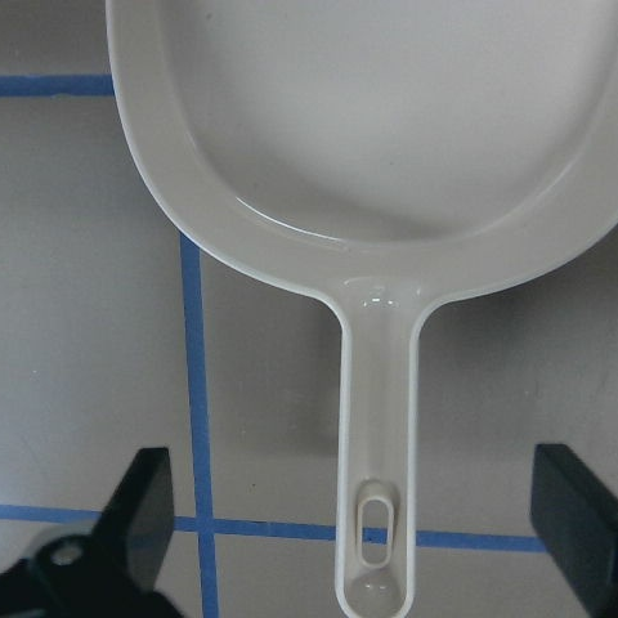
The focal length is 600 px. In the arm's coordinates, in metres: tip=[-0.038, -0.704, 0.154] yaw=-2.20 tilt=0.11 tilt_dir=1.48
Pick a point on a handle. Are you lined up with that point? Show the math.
Handle: at (381, 325)
Spot straight below the gripper: (363, 339)
Gap right in the picture ≈ 0.008 m
Gap up in the picture ≈ 0.004 m
Picture right, in the arm's axes = (cos(yaw), sin(yaw)) = (cos(-2.20), sin(-2.20)) = (-0.589, -0.808)
Picture up, in the arm's axes = (-sin(yaw), cos(yaw)) = (0.808, -0.589)
Move = gap right × picture right + gap up × picture up = 0.008 × (-0.589, -0.808) + 0.004 × (0.808, -0.589) = (-0.001, -0.009) m
Target = tip + move = (-0.038, -0.704) + (-0.001, -0.009) = (-0.039, -0.713) m
Length of the move = √((-0.001)² + (-0.009)²) = 0.009 m
Lined up (within 0.02 m)? 0.009 < 0.02, so yes
